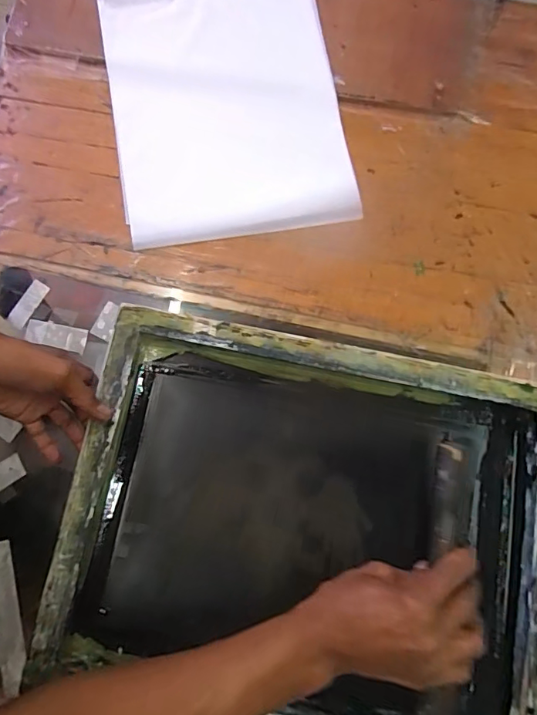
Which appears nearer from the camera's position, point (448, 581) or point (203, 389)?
point (448, 581)

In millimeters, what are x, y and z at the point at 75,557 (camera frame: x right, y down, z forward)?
(-181, 181, 456)

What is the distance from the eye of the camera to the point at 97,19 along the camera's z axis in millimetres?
573

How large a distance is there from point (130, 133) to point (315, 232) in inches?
9.98

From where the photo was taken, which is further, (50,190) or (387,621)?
(50,190)

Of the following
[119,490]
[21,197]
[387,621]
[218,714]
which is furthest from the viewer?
[21,197]

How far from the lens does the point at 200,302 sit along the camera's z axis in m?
0.564

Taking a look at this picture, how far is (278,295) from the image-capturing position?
572mm

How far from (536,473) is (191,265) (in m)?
0.401

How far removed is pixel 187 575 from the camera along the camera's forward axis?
1.634ft

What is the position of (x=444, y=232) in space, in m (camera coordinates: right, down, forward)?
(0.195, -0.149, 0.610)

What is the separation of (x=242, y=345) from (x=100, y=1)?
0.480m

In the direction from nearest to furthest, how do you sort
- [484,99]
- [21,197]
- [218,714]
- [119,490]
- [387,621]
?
[218,714] < [387,621] < [119,490] < [21,197] < [484,99]

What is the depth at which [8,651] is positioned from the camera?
0.483 m

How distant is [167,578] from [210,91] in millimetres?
548

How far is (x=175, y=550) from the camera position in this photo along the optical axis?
19.76 inches

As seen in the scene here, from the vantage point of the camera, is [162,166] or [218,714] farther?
[162,166]

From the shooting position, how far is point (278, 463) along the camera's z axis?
52.7cm

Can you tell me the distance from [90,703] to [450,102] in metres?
0.699

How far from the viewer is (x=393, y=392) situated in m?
0.558

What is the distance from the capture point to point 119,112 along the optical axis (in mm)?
572

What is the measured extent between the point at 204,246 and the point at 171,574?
34.6cm

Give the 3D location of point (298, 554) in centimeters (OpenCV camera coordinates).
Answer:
(2.2, 18.9, 52.2)
